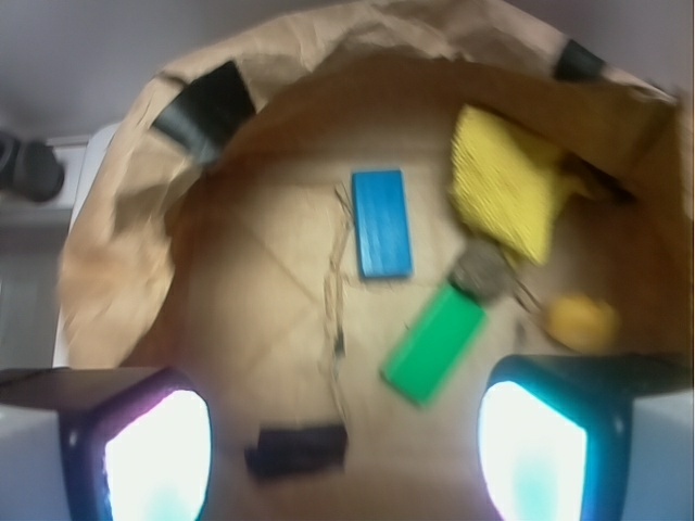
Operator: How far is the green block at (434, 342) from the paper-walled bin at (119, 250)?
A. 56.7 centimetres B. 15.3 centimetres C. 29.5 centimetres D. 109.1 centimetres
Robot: B
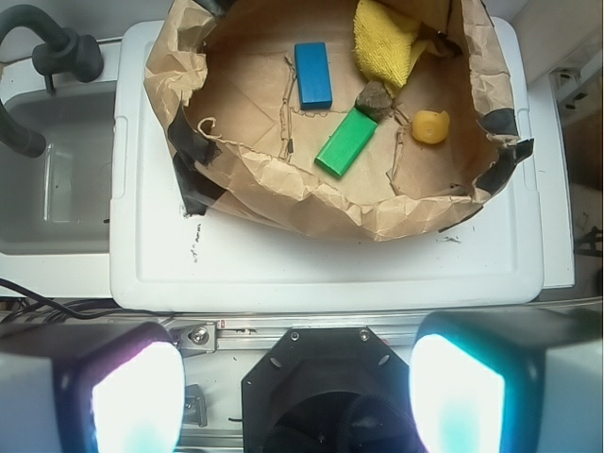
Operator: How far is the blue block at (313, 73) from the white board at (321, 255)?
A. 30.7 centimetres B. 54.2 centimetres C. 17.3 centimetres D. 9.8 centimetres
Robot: C
